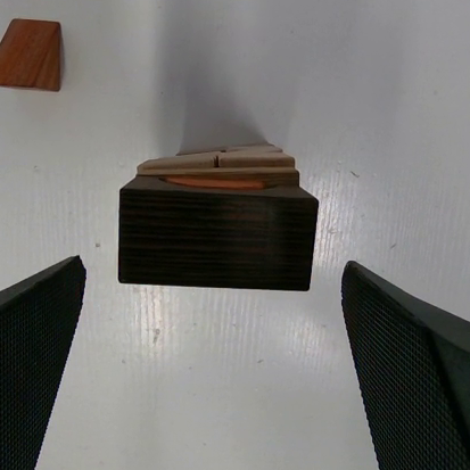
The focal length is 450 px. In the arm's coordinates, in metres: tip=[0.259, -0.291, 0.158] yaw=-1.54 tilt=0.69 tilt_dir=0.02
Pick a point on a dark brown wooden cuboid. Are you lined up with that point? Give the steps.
Dark brown wooden cuboid: at (186, 236)
Spot straight below the gripper: (210, 266)
Gap right in the image ~ -0.007 m
Gap up in the image ~ 0.013 m
Image right, in the arm's axes = (cos(yaw), sin(yaw)) = (cos(-1.54), sin(-1.54)) = (0.031, -1.000)
Image up, in the arm's axes = (-sin(yaw), cos(yaw)) = (1.000, 0.031)
Move = gap right * image right + gap up * image up = -0.007 * (0.031, -1.000) + 0.013 * (1.000, 0.031) = (0.013, 0.007) m
Goal = tip + move = (0.259, -0.291) + (0.013, 0.007) = (0.272, -0.284) m
Distance to move = sqrt(0.013**2 + 0.007**2) = 0.015 m
Lined up (within 0.02 m)? 0.015 < 0.02, so yes
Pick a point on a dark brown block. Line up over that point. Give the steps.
Dark brown block: at (26, 62)
Spot straight below the gripper: (210, 266)
Gap right in the image ~ -0.110 m
Gap up in the image ~ 0.081 m
Image right, in the arm's axes = (cos(yaw), sin(yaw)) = (cos(-1.54), sin(-1.54)) = (0.031, -1.000)
Image up, in the arm's axes = (-sin(yaw), cos(yaw)) = (1.000, 0.031)
Move = gap right * image right + gap up * image up = -0.110 * (0.031, -1.000) + 0.081 * (1.000, 0.031) = (0.078, 0.113) m
Goal = tip + move = (0.259, -0.291) + (0.078, 0.113) = (0.337, -0.178) m
Distance to move = sqrt(0.078**2 + 0.113**2) = 0.137 m
Already lined up (within 0.02 m)? 0.137 >= 0.02, so no
